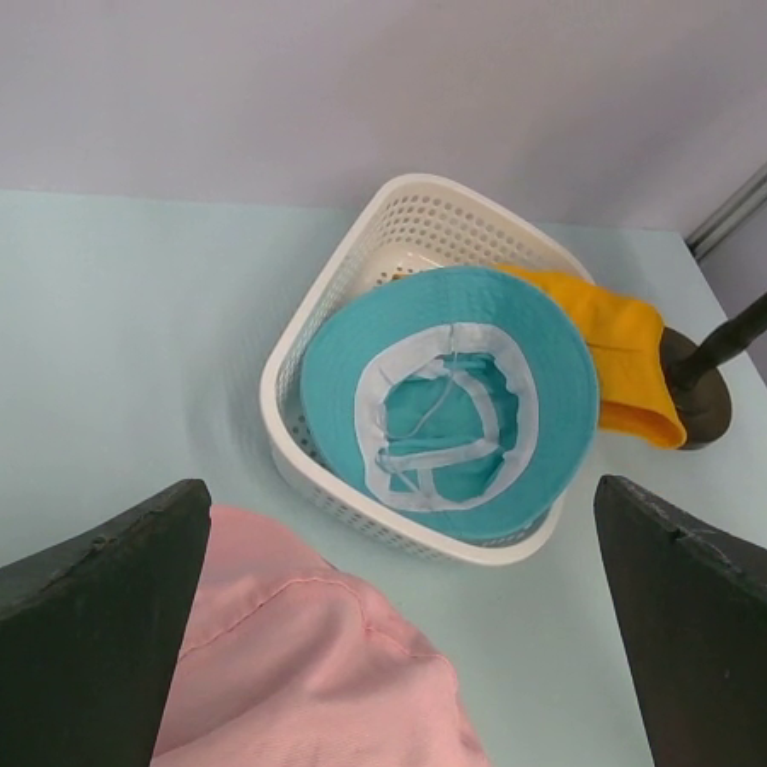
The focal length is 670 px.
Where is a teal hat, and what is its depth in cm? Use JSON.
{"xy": [449, 384], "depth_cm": 61.1}
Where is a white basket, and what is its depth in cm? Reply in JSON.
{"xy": [423, 222], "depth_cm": 65.7}
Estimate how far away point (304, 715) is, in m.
0.205
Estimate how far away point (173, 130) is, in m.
0.544
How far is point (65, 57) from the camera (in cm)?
46.5
